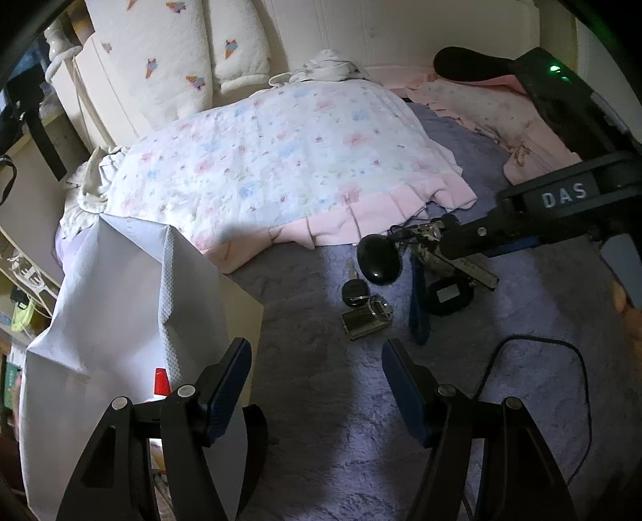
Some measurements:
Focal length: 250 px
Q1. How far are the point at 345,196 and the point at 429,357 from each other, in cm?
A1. The point at 345,196 and the point at 429,357 sit about 19.5cm from each other.

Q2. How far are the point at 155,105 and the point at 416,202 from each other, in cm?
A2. The point at 155,105 and the point at 416,202 sit about 55.7cm from each other.

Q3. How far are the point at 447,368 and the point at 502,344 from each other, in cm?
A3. The point at 447,368 and the point at 502,344 sit about 6.8cm from each other.

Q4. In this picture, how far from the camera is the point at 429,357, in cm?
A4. In camera coordinates, the point at 429,357 has a depth of 20.0cm.

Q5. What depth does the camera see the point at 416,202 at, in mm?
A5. From the lens, the point at 416,202 is about 261mm away.

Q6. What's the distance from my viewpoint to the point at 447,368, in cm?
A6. The z-distance from the camera to the point at 447,368 is 19.1cm.

